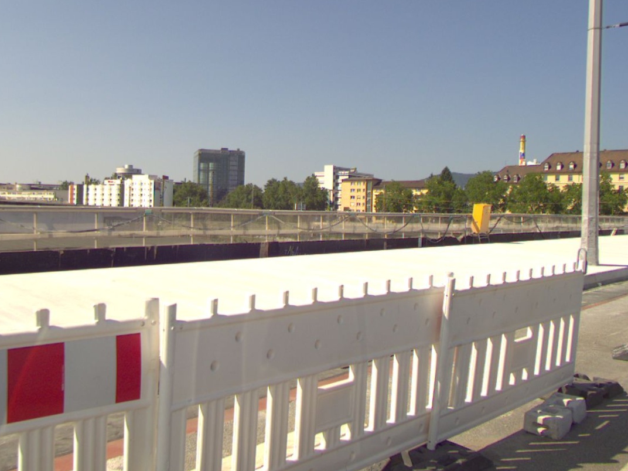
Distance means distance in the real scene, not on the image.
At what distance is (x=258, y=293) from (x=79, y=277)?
116 inches

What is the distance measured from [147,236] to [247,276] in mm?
2899

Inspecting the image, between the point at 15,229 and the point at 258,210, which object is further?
the point at 258,210

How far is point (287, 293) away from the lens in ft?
28.4

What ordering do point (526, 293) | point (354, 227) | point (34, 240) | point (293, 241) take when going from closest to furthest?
point (34, 240) < point (526, 293) < point (293, 241) < point (354, 227)

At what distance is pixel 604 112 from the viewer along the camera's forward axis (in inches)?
636

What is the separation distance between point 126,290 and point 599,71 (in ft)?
44.1

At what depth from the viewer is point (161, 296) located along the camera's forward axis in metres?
7.77

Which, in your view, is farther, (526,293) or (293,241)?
(293,241)

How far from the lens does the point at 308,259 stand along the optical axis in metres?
13.6

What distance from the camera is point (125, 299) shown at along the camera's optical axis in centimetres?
746

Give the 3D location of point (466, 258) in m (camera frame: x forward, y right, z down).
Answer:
(16.05, 3.84, 0.54)

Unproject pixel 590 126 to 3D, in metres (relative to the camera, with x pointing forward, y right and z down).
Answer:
(16.18, 6.89, -2.70)

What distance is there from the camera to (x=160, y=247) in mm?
12109

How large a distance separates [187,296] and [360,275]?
13.7ft

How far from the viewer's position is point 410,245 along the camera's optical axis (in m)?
19.9

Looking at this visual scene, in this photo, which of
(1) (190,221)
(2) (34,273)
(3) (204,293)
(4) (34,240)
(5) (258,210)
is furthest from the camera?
(5) (258,210)

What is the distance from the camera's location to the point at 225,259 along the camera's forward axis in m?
13.6

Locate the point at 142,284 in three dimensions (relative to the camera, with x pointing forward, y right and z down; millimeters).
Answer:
(8717, -2634, 737)

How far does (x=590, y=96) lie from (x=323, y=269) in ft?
29.4

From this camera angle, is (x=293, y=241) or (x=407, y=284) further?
(x=293, y=241)

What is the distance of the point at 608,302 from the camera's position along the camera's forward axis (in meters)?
10.8

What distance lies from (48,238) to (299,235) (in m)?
7.17
